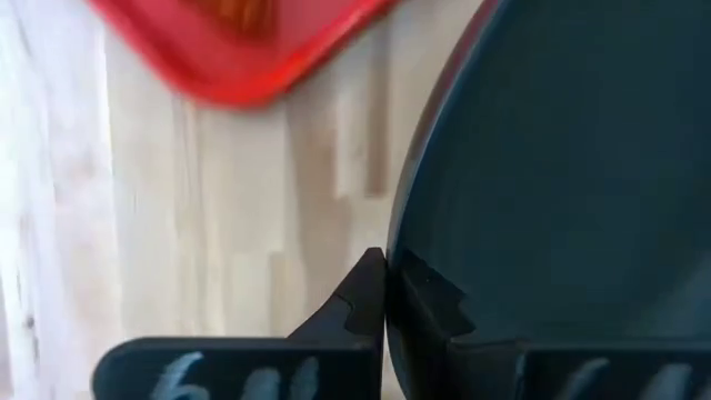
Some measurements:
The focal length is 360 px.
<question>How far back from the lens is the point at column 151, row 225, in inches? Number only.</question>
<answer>12</answer>
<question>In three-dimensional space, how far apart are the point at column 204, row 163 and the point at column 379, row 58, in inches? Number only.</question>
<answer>7</answer>
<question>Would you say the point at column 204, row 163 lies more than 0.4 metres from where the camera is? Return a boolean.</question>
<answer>False</answer>
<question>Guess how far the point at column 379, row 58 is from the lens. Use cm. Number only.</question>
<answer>31</answer>
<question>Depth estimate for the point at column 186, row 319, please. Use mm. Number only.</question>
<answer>321</answer>
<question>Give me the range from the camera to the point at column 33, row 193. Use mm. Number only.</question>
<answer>290</answer>
